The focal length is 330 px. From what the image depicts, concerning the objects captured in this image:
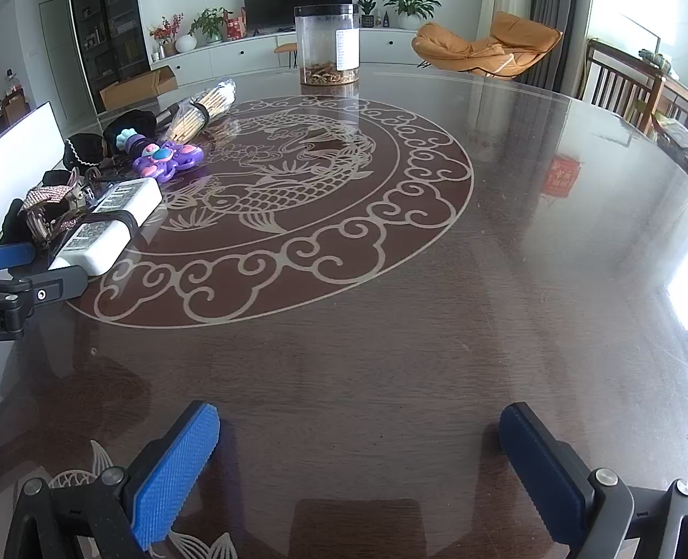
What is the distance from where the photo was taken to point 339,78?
0.389 m

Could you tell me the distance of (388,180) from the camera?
0.702 ft

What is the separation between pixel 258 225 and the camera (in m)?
0.186

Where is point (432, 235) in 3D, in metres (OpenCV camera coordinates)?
(0.048, -0.024, 0.175)

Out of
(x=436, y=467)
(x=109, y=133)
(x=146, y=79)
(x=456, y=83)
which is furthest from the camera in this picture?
(x=146, y=79)

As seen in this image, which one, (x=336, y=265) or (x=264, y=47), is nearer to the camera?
(x=336, y=265)

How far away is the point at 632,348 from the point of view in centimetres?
12.0

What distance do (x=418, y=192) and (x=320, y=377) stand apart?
0.135m

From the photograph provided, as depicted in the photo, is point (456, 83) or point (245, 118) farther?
point (456, 83)

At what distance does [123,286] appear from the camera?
0.160 m

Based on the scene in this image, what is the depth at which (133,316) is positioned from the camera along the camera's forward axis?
0.476 ft

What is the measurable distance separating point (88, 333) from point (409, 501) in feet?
0.562

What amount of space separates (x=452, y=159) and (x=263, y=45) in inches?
107.58

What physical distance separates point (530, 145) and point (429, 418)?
0.287m

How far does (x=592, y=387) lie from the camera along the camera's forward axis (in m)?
0.110

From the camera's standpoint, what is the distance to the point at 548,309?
139 millimetres

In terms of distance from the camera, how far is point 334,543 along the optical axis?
0.080 meters

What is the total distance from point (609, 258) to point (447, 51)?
6.282 feet

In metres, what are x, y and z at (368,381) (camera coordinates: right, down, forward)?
(0.009, 0.038, 0.120)

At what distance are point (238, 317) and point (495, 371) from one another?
11.1 cm

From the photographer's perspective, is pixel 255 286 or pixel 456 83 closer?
pixel 255 286

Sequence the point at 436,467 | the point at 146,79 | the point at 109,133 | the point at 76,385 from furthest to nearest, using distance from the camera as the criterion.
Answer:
the point at 146,79
the point at 109,133
the point at 76,385
the point at 436,467

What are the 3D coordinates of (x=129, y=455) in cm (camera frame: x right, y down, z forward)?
(-8.5, 6.6, 9.8)
